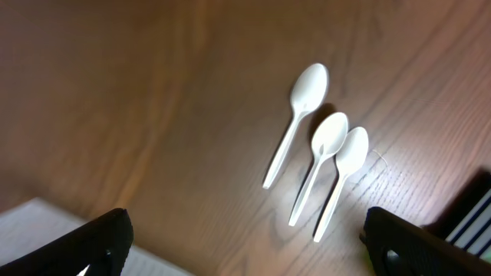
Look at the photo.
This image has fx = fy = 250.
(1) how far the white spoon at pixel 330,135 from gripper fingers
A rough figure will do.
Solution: 24 cm
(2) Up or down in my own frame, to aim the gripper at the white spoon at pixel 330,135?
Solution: down
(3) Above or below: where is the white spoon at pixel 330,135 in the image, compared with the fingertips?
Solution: above
